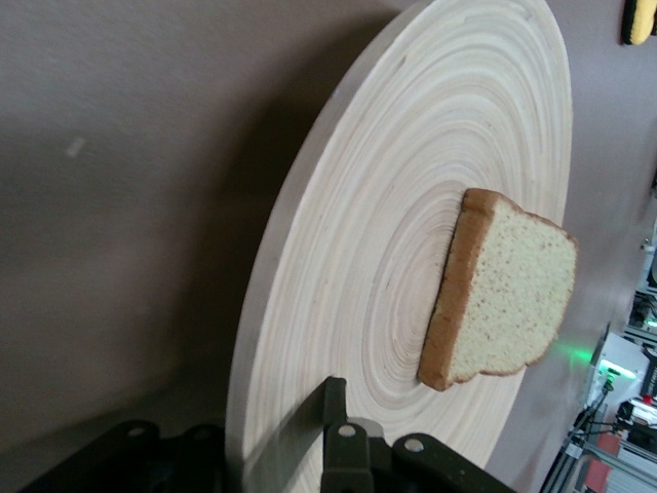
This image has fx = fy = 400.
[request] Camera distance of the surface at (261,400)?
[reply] 10.0 cm
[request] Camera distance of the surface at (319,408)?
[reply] 13.9 cm
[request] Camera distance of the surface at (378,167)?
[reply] 13.6 cm
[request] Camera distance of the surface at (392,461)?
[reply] 11.0 cm
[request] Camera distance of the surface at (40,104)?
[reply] 8.7 cm
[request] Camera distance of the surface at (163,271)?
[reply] 11.7 cm
